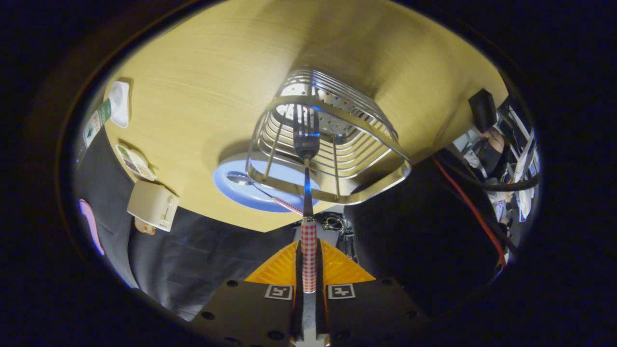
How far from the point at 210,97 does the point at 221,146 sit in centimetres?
9.7

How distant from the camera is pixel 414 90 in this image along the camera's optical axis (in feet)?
0.395

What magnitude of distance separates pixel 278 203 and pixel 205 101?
0.844ft

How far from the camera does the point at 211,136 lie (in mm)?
203

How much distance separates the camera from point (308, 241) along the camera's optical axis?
0.110 metres

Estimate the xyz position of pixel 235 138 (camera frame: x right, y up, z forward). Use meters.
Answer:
(-0.106, 0.059, 0.208)

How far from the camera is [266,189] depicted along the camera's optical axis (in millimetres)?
315

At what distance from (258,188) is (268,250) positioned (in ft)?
2.348

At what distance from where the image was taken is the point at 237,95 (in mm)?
148

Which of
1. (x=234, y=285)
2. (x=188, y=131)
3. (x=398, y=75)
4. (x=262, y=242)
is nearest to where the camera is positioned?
(x=234, y=285)

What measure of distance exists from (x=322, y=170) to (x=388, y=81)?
177 millimetres

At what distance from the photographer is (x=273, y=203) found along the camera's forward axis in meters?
0.353

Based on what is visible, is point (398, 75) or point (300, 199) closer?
point (398, 75)

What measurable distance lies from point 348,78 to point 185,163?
34.3 centimetres

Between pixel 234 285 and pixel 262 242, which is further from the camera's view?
pixel 262 242

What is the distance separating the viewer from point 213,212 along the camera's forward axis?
20.51 inches

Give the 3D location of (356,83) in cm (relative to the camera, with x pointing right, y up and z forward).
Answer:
(4.7, 10.5, 12.9)

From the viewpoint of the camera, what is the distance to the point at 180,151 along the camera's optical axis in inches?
9.03

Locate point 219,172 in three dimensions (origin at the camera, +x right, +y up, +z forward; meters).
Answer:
(-0.154, 0.003, 0.243)

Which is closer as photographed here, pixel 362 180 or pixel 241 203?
pixel 362 180

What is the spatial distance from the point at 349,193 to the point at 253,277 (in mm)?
271

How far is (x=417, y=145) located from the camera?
0.186m

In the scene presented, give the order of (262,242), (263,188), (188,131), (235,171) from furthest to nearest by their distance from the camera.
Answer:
(262,242)
(263,188)
(235,171)
(188,131)
